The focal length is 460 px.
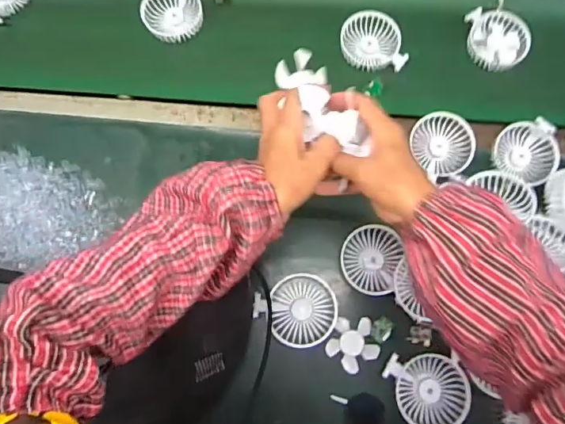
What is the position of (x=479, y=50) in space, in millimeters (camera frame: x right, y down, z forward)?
(299, -246, 662)

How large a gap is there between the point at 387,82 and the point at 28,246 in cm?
64.5

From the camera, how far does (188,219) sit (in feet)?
1.204

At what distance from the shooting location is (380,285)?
23.98 inches

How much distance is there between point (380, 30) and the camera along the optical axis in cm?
66.2

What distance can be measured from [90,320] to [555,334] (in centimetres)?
33.3

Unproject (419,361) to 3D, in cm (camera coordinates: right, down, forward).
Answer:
(17.7, 19.0, 59.3)

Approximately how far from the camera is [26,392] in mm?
302

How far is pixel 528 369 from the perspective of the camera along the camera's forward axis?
1.112 ft

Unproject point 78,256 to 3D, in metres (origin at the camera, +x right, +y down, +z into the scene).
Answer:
(-0.151, 0.032, 0.359)

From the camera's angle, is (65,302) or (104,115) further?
(104,115)

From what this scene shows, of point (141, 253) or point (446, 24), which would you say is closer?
point (141, 253)

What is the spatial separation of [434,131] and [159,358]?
0.476 m

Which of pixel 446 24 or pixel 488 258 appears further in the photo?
pixel 446 24

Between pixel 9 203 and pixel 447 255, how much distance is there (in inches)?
22.39

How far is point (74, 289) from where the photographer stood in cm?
34.1

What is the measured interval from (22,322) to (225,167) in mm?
169

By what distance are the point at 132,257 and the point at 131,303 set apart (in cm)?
3.3

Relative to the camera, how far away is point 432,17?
2.504 ft

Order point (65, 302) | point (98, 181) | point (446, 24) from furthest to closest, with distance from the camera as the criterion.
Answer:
point (446, 24) → point (98, 181) → point (65, 302)

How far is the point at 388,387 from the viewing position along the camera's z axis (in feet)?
1.931

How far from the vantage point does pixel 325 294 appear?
0.616 meters

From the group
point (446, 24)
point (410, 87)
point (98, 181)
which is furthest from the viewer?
point (410, 87)
